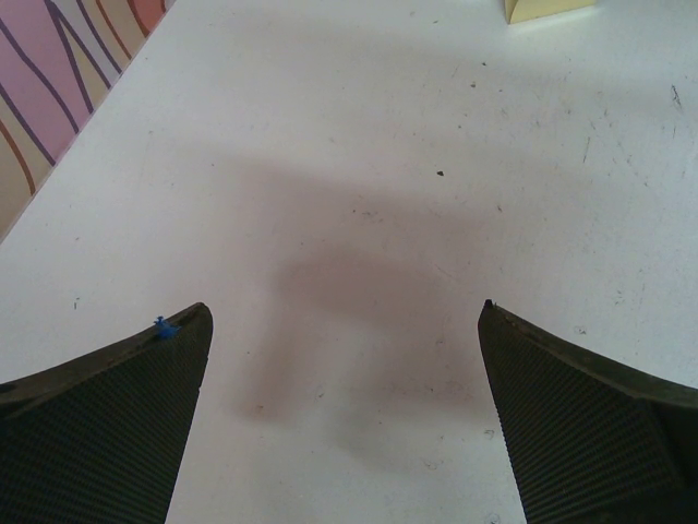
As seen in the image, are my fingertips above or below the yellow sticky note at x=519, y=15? In the image, the fingertips are below the yellow sticky note at x=519, y=15.
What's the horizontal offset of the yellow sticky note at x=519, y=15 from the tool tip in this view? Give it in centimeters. 9.9 centimeters to the right, more or less.
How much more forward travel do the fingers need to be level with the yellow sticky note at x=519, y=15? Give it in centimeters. Something like 17.9 centimeters.
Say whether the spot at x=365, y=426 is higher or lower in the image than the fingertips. In the image, the spot at x=365, y=426 appears lower than the fingertips.
